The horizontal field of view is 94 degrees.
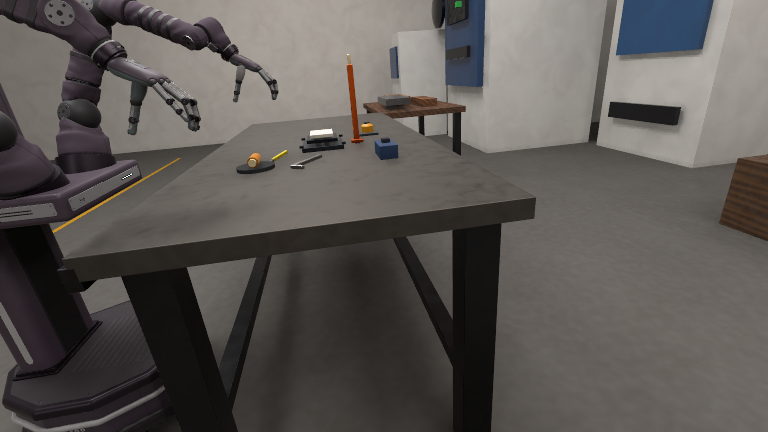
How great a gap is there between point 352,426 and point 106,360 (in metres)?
0.88

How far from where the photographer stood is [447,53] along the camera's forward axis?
542.4cm

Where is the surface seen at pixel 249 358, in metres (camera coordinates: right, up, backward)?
(-0.586, -0.621, -1.575)

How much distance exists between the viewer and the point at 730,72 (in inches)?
130.45

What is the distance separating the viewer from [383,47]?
24.047 feet

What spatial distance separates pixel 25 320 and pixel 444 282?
1.72 meters

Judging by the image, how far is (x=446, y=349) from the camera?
120.7cm

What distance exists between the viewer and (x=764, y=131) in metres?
3.61

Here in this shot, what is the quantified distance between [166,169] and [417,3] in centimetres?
554.1

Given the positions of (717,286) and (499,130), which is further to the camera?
(499,130)

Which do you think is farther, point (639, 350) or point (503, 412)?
point (639, 350)

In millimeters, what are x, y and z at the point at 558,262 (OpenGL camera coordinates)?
(1029, -274, -2130)

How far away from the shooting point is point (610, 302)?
1751mm

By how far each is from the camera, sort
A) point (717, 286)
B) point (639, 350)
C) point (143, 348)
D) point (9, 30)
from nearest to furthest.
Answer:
point (143, 348)
point (639, 350)
point (717, 286)
point (9, 30)

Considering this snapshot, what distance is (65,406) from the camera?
1.09 metres

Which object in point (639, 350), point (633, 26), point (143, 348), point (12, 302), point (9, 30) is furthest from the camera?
point (9, 30)

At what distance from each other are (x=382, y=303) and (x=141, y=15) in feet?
4.99

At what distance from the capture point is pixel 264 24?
6838mm

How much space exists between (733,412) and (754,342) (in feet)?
1.50

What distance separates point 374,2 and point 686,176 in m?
6.04

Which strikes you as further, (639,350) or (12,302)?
(639,350)

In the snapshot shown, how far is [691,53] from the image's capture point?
11.411 ft

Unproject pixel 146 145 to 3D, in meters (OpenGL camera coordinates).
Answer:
(-4.750, 1.410, -7.229)
